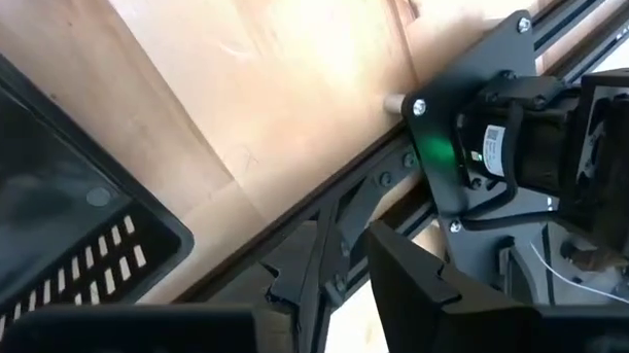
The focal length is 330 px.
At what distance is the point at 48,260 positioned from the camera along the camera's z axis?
147 millimetres

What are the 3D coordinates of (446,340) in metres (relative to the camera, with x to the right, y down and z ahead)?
(0.024, 0.030, 0.061)

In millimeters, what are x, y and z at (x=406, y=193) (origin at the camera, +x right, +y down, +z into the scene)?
(66, 13, 242)

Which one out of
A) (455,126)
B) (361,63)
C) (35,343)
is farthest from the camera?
(455,126)

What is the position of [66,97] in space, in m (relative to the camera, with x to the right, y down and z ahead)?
(-0.101, -0.032, 0.135)

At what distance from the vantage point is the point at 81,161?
0.143 meters

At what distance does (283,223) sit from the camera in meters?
0.194

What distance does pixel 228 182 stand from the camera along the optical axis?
0.179m

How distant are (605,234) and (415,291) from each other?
0.137m

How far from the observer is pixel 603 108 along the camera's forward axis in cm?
15.9

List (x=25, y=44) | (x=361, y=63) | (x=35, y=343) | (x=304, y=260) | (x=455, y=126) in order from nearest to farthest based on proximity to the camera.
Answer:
1. (x=35, y=343)
2. (x=304, y=260)
3. (x=25, y=44)
4. (x=361, y=63)
5. (x=455, y=126)

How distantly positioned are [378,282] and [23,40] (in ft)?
0.507

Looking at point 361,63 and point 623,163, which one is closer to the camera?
point 623,163

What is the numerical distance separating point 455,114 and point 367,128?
5.9 cm

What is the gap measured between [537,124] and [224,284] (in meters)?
0.191

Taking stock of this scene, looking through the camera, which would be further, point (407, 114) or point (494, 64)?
point (494, 64)

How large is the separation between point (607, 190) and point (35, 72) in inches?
9.61

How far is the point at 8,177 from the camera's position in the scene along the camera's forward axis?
5.24 inches

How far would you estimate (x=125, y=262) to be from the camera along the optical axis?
130 mm

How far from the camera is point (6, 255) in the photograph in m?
0.139

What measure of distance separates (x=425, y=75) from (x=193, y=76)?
0.493 feet

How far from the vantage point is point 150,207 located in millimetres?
114

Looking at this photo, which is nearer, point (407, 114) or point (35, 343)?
point (35, 343)
